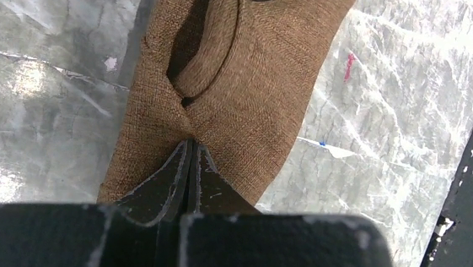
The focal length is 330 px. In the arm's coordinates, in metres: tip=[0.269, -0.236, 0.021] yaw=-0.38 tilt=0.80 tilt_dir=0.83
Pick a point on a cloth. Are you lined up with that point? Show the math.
Cloth: pixel (229, 63)
Going straight down, the gripper lands at: (186, 144)
Gap right in the picture ≈ 0.013 m
Gap up in the picture ≈ 0.040 m
Picture right, in the arm's axes = (cos(yaw), sin(yaw)) = (cos(-0.38), sin(-0.38)) = (0.929, -0.371)
Picture up, in the arm's axes = (-sin(yaw), cos(yaw)) = (0.371, 0.929)
Move = gap right × picture right + gap up × picture up = 0.013 × (0.929, -0.371) + 0.040 × (0.371, 0.929) = (0.027, 0.032) m
New position = tip + move = (0.269, -0.236) + (0.027, 0.032) = (0.296, -0.204) m
Distance to move = √(0.027² + 0.032²) = 0.042 m
Lined up (within 0.02 m)? 0.042 ≥ 0.02, so no
